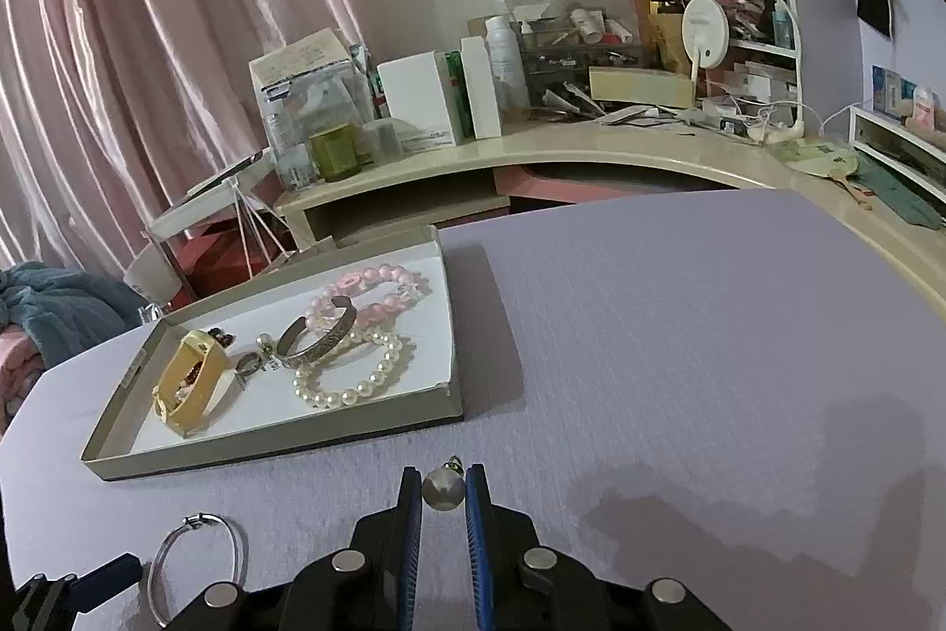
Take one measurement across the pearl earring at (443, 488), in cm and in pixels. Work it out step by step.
True size ≈ 1.4 cm
Endpoints: (443, 463), (443, 511)
Size in the image = 511 - 463 = 48 px
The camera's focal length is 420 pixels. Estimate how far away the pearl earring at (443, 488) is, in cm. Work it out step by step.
Depth = focal length · true size / size in the image = 420 · 1.4 / 48 = 12.2 cm
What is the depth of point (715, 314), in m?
0.222
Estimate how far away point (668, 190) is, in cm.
51.0
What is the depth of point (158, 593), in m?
0.170
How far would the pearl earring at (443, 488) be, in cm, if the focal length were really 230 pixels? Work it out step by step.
Depth = focal length · true size / size in the image = 230 · 1.4 / 48 = 6.7 cm
